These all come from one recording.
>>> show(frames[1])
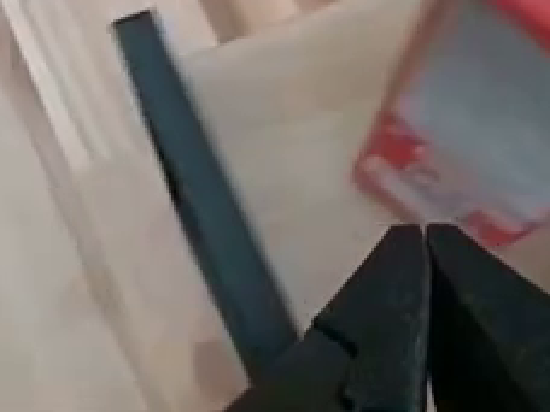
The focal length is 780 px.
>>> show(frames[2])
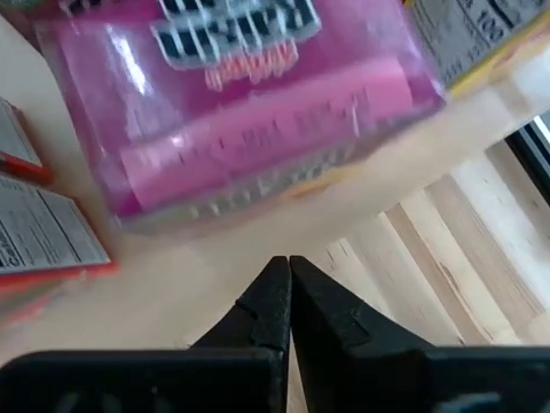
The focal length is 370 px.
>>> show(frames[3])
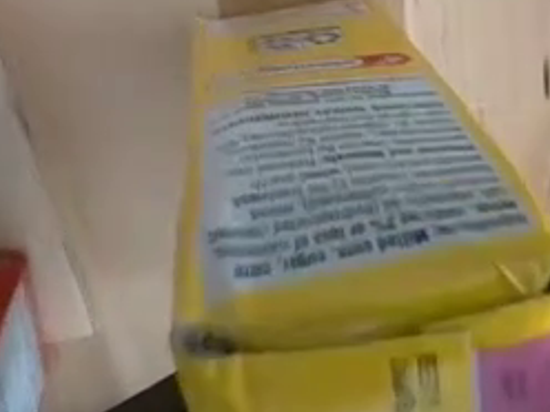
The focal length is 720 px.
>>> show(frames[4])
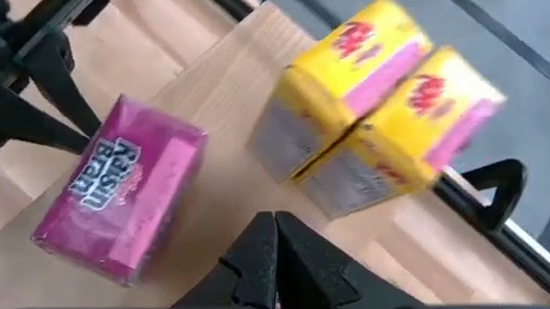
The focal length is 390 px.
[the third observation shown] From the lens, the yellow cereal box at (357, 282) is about 2.9 inches away.
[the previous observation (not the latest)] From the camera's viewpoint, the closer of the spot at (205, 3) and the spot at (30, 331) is the spot at (205, 3).
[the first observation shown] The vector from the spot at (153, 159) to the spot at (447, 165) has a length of 8.6 inches.
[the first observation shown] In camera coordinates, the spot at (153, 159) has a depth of 14.6 inches.
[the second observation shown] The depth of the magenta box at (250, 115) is 2.6 inches.
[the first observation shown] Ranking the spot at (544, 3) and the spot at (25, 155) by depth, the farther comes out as the spot at (25, 155).
